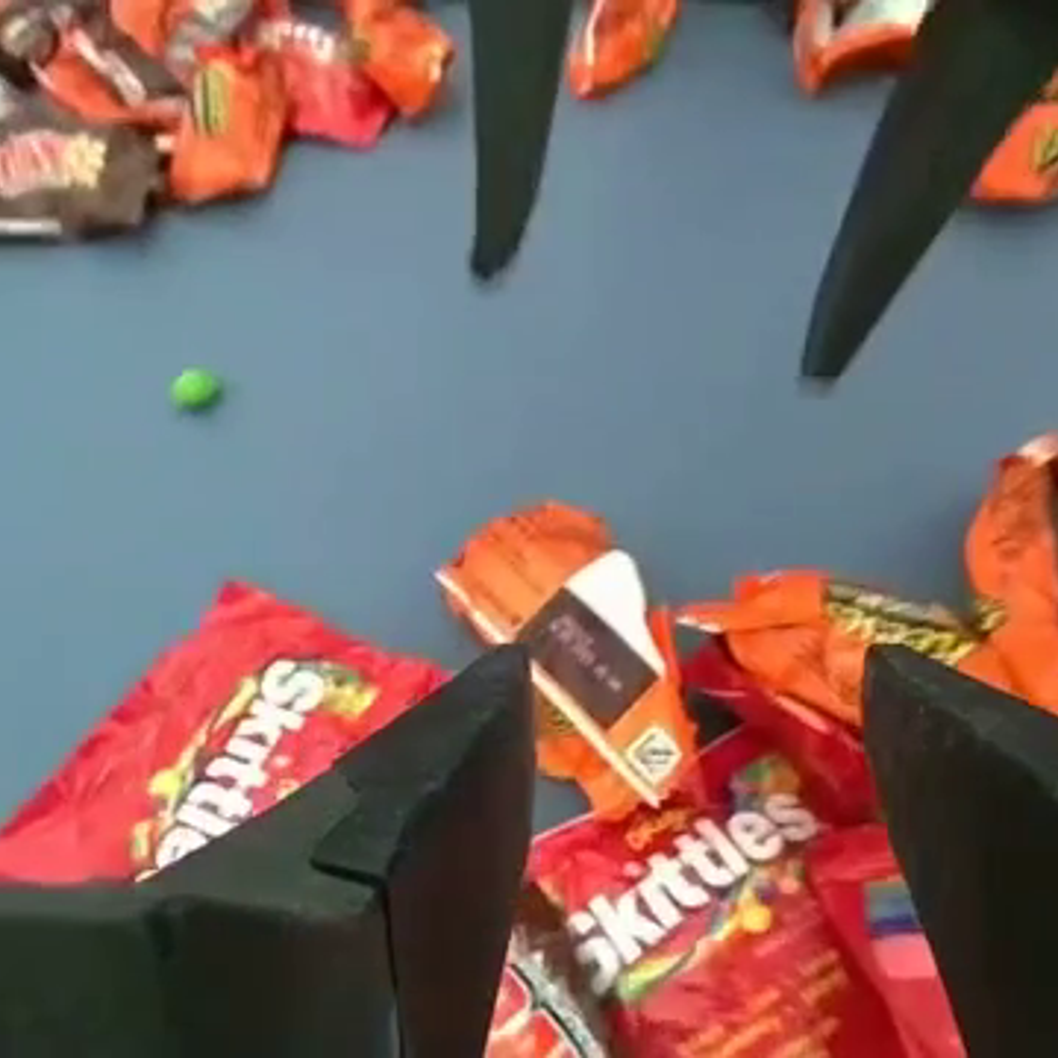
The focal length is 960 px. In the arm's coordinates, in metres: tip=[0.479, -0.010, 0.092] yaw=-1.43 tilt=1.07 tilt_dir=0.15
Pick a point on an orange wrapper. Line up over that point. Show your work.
Orange wrapper: at (542, 586)
Spot straight below the gripper: (677, 946)
Gap right in the image ≈ -0.025 m
Gap up in the image ≈ 0.065 m
Image right, in the arm's axes = (cos(yaw), sin(yaw)) = (cos(-1.43), sin(-1.43)) = (0.140, -0.990)
Image up, in the arm's axes = (-sin(yaw), cos(yaw)) = (0.990, 0.140)
Move = gap right × image right + gap up × image up = -0.025 × (0.140, -0.990) + 0.065 × (0.990, 0.140) = (0.061, 0.034) m
Goal = tip + move = (0.479, -0.010) + (0.061, 0.034) = (0.540, 0.024) m
Distance to move = √(0.061² + 0.034²) = 0.070 m
Lined up before the move (within 0.02 m)? 0.070 ≥ 0.02, so no
